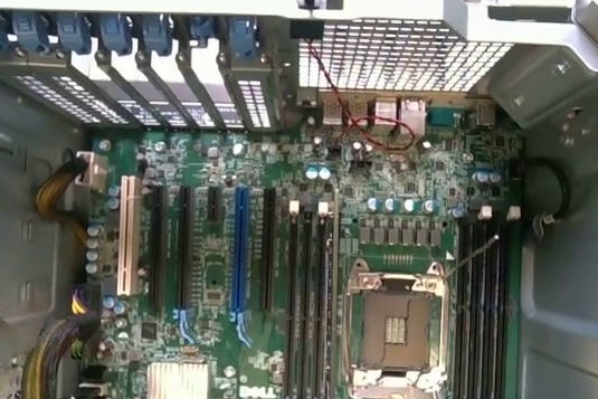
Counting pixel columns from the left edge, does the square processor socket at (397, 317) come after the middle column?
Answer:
yes
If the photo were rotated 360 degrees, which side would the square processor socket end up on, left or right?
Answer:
right
